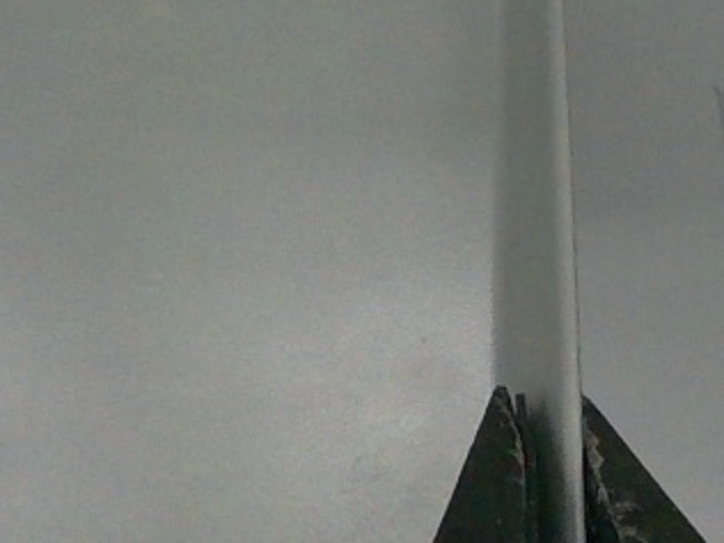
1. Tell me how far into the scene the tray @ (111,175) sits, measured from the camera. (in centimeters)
13.0
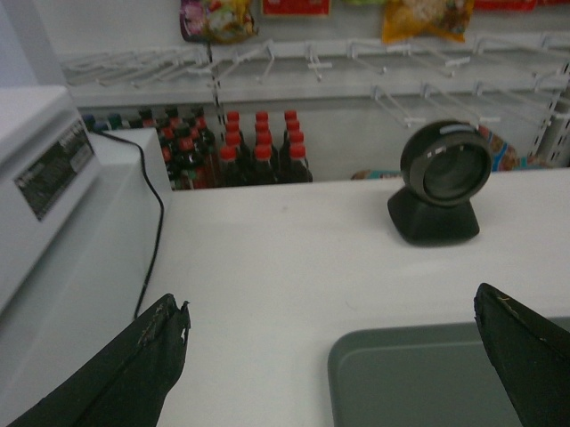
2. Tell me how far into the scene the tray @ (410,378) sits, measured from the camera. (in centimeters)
28.5
